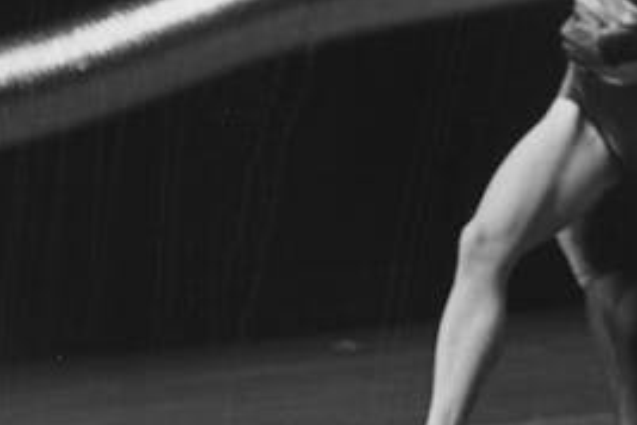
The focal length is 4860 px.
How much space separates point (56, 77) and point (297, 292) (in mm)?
762

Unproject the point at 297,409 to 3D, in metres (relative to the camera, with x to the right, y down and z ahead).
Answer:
(-0.05, 0.46, 11.42)

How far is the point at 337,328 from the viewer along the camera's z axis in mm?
11497

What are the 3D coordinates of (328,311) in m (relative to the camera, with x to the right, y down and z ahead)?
(0.02, 0.23, 11.50)

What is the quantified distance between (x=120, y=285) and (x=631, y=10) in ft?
5.22

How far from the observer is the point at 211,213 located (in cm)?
1146

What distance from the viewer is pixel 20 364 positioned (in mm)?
11442

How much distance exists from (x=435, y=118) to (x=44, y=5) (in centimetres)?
95

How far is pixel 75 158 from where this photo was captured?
11.5 meters

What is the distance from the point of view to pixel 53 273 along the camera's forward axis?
11.5 metres

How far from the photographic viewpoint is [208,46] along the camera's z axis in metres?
11.4

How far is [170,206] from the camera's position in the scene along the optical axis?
11460mm

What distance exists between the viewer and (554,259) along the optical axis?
11.2 meters

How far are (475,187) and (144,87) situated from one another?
844 millimetres

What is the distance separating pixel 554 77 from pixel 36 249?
4.28 feet

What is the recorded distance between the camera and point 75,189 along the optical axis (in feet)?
37.6

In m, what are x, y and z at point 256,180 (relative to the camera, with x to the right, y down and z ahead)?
(-0.15, -0.08, 11.44)

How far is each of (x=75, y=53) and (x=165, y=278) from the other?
576mm
